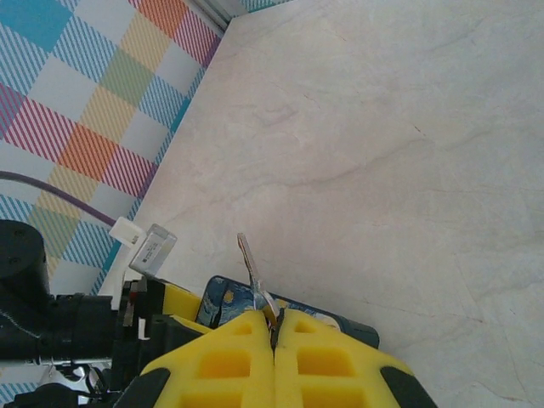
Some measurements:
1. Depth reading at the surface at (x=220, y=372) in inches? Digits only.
2.9
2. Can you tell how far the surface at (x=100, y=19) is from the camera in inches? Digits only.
24.9
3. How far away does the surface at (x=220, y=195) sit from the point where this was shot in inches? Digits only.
21.3
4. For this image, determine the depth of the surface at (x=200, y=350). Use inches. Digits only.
2.8
